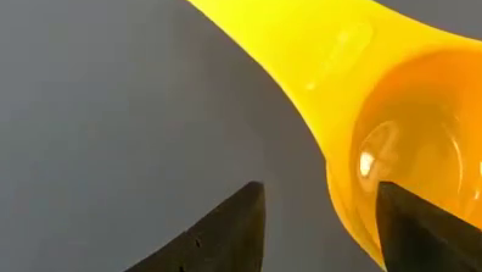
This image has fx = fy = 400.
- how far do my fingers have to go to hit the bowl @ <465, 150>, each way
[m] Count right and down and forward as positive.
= [0.048, -0.006, 0.020]
